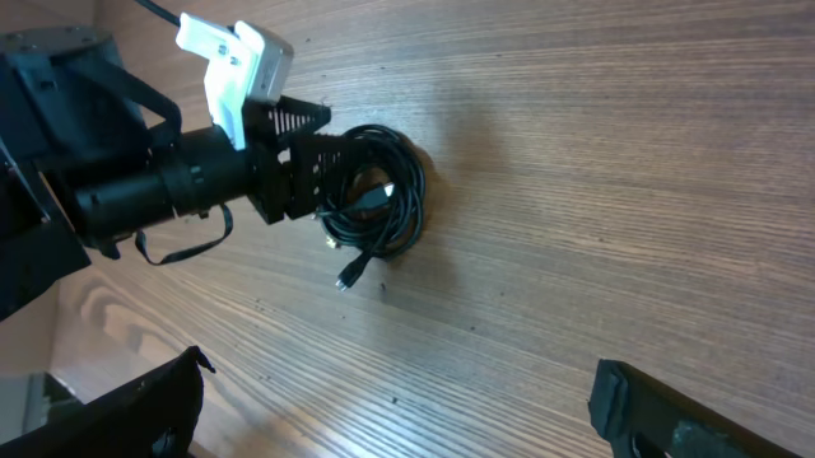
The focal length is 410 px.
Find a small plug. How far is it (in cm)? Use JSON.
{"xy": [349, 275], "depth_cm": 37.5}
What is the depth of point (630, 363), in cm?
27.7
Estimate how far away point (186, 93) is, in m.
0.59
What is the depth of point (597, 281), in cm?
29.1
